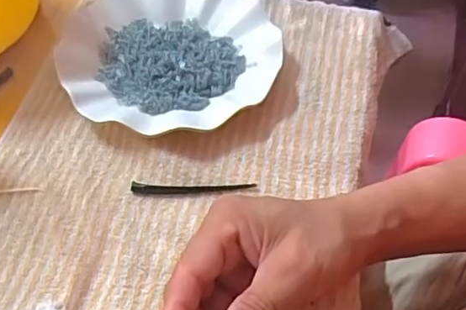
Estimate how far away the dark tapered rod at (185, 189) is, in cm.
39.2
